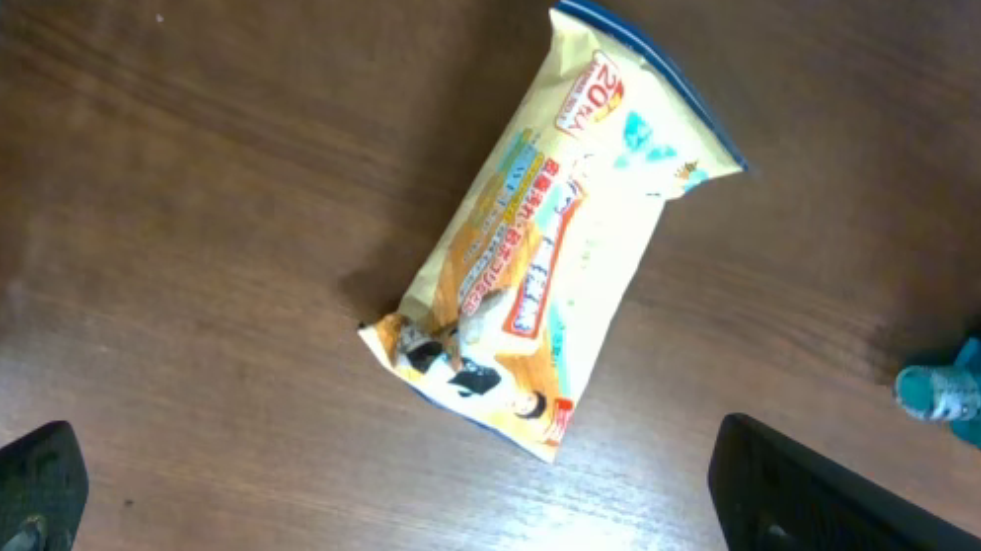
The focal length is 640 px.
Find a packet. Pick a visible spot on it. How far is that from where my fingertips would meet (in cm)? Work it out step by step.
Where the fingertips would meet: pixel (396, 454), depth: about 9.5 cm
Packet: pixel (490, 336), depth: about 29.5 cm
Ahead = object depth - fingertip depth = 29.5 - 9.5 = 20.0 cm
Right of the fingertips: about 4.1 cm
Down from the fingertips: about 1.6 cm
Total distance = sqrt(ahead^2 + right^2 + down^2) = sqrt(20.0^2 + 4.1^2 + 1.6^2) = 20.5 cm
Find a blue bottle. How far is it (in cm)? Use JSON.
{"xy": [974, 393], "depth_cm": 37.9}
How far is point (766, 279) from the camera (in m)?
0.379
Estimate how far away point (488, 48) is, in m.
0.331
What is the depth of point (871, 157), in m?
0.378
